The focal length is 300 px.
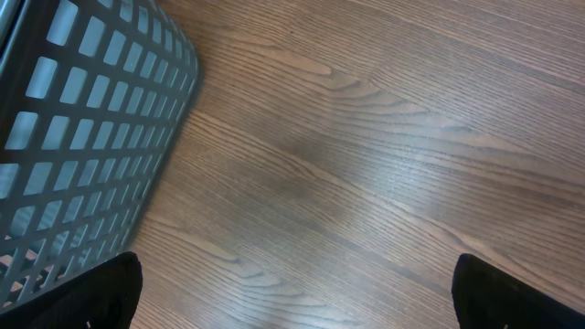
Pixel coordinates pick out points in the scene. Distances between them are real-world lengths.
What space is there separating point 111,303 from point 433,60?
0.397m

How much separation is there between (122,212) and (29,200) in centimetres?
14.7

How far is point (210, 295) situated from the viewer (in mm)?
420

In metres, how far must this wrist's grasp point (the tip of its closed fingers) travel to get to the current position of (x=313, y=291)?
0.330

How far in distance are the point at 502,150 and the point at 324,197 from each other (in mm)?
223

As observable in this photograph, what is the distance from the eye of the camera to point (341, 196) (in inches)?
15.20

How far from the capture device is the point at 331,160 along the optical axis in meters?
0.387

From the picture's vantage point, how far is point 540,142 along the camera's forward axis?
34.7 cm

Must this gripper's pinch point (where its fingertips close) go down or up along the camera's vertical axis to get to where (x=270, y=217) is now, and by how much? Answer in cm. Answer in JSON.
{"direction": "down", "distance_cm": 3.5}

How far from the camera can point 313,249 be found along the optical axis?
394 millimetres

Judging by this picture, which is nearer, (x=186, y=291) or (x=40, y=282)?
(x=40, y=282)

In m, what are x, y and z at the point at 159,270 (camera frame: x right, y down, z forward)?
(-0.197, 0.152, 0.432)

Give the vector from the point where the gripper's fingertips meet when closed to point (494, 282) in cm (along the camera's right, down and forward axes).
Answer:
(5.2, -0.4, -2.0)

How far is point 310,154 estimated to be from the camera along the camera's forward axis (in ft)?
1.283

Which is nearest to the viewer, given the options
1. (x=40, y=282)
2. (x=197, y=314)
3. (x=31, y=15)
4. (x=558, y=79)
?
(x=31, y=15)

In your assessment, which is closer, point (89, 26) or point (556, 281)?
point (89, 26)

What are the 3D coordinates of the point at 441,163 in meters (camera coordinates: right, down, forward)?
(0.182, -0.003, 0.366)

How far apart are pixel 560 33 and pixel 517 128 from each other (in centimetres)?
11.7

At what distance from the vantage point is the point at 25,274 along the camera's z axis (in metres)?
0.259

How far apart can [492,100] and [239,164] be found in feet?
1.071

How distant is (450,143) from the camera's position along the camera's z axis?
1.192ft

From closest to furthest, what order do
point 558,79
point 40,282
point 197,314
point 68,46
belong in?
point 68,46, point 40,282, point 558,79, point 197,314

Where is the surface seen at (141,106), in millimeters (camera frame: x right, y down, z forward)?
(-157, -61, 303)

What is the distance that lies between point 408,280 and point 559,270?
0.568 ft

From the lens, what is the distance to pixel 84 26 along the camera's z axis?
0.201 metres

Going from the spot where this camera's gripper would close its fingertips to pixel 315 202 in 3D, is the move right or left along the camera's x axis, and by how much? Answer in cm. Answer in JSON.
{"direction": "right", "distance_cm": 2.9}

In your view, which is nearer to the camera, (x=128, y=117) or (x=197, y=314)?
(x=128, y=117)
